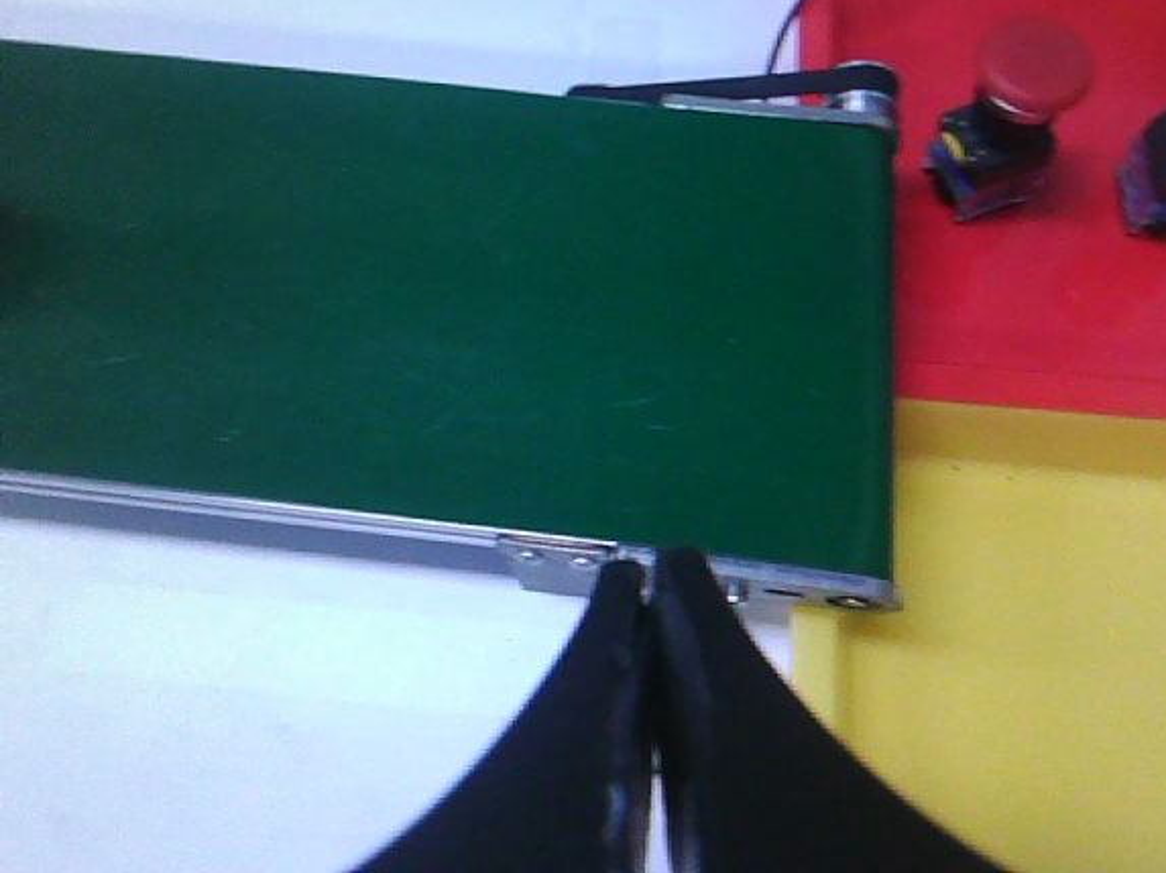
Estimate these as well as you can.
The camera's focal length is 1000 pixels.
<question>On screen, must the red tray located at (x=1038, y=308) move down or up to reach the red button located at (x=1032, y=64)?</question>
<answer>Up</answer>
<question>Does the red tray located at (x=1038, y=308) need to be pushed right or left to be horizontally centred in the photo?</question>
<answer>Left</answer>
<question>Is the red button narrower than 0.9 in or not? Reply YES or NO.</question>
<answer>NO</answer>
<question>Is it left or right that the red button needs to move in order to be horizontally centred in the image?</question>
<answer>Left</answer>
